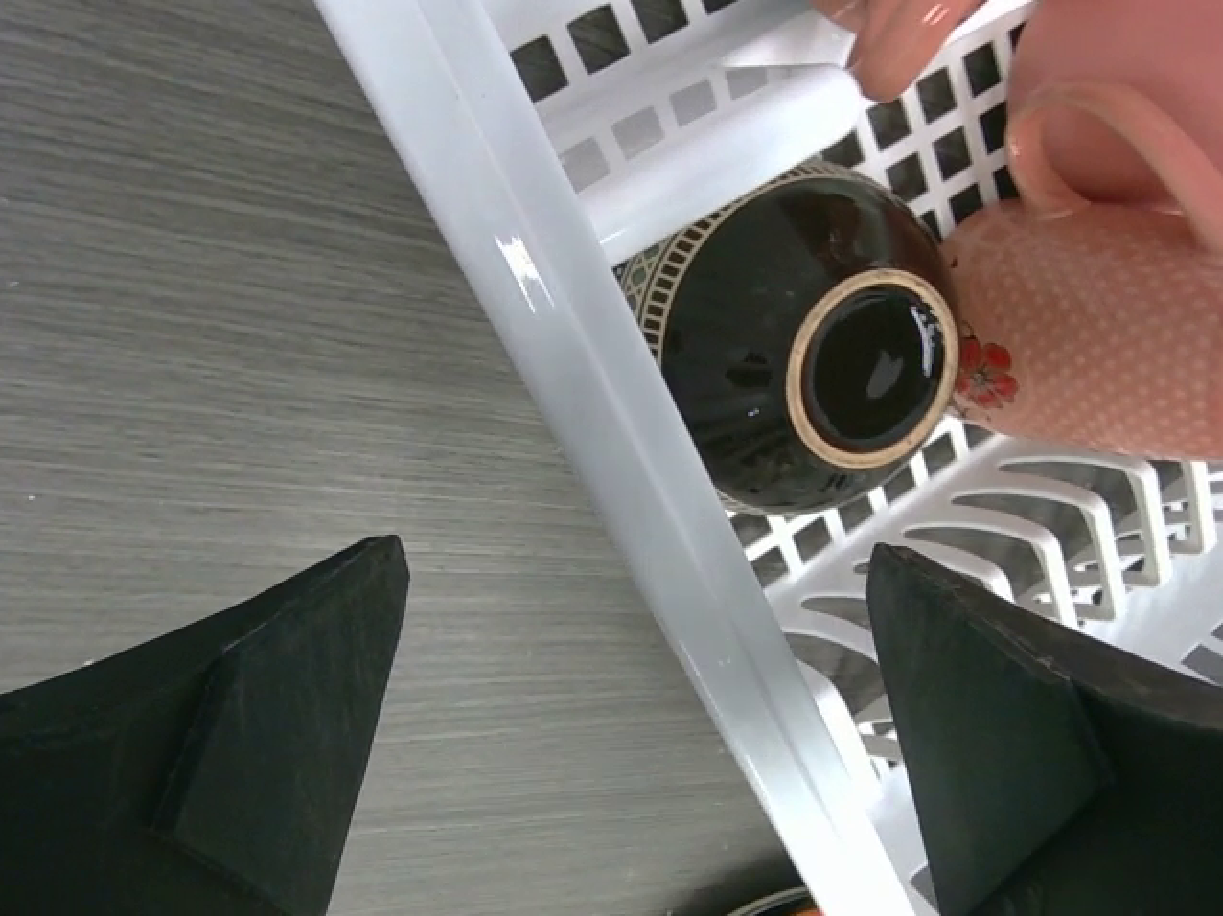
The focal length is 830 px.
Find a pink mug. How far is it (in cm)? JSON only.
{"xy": [1158, 326], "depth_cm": 21.7}
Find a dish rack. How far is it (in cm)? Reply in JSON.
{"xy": [589, 115], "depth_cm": 22.0}
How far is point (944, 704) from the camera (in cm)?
11.2
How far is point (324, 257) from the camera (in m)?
0.23
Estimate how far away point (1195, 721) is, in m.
0.07
